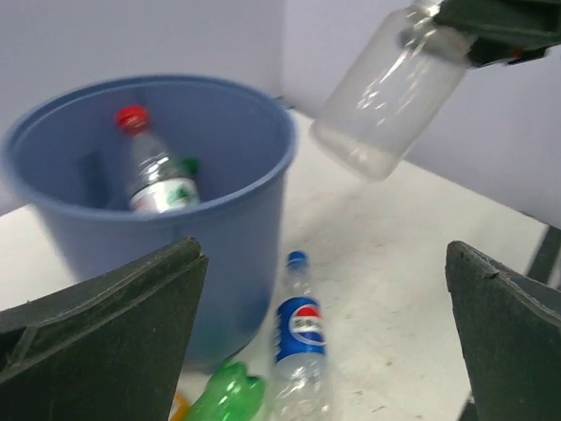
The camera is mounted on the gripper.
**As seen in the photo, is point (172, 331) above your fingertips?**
no

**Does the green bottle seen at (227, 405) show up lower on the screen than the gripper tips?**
yes

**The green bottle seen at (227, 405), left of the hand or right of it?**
left

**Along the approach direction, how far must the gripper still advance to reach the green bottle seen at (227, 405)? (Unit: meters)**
around 0.018 meters

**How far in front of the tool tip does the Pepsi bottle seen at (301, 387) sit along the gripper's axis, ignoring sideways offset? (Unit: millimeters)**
around 41 millimeters

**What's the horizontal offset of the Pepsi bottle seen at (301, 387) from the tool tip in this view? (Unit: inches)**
1.3 inches left

